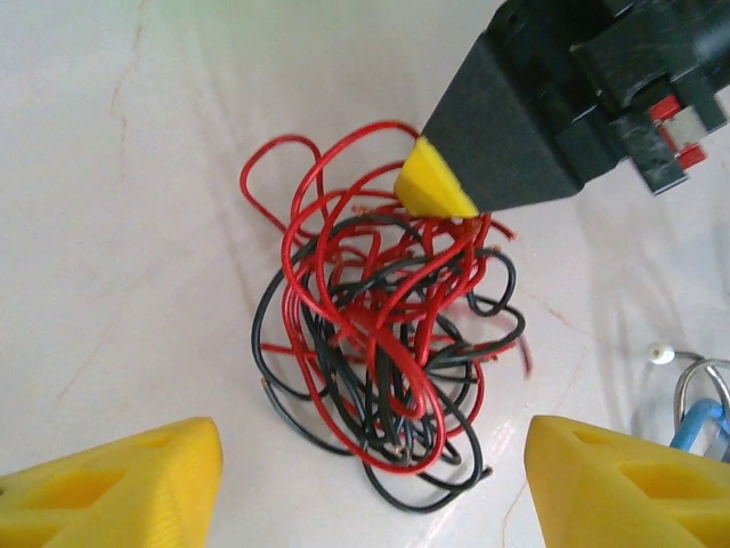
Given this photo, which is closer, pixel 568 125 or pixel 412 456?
pixel 568 125

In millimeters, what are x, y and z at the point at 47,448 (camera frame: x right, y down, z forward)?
(-122, 67, 170)

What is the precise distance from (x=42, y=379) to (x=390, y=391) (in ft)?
0.46

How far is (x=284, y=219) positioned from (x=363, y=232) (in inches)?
1.83

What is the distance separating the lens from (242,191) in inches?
9.04

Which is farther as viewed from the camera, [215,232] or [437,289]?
[215,232]

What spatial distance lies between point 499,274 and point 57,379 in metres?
0.22

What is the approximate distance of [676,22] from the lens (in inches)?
4.01

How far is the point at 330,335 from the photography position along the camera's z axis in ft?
0.62

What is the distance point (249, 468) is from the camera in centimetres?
18.7

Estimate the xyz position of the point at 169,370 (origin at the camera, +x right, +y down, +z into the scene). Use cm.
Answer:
(-8.4, 4.2, 19.2)

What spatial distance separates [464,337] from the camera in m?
0.24

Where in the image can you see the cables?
(387, 344)

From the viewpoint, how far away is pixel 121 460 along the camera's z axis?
0.07 m

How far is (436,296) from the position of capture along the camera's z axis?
17.4 centimetres

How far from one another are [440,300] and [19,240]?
0.597ft

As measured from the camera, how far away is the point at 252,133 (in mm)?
246
